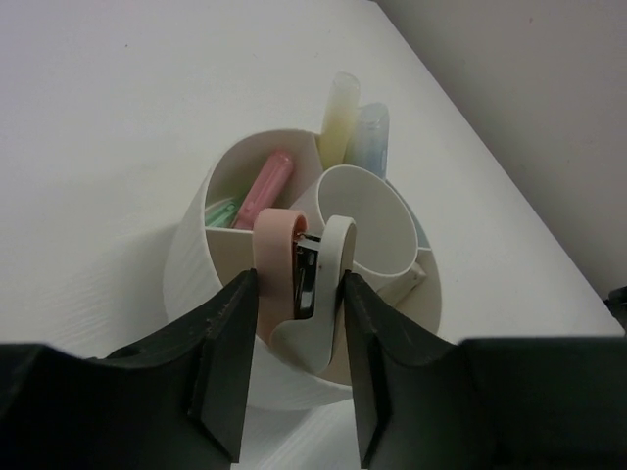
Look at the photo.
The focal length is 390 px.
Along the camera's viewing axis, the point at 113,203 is 240 millimeters out.
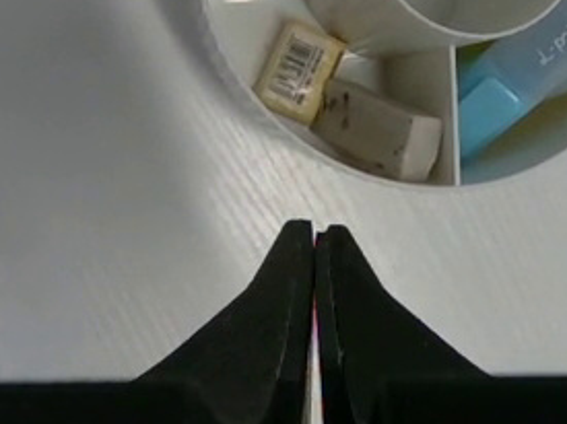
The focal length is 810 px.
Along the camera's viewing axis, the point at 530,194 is 339 millimeters out.
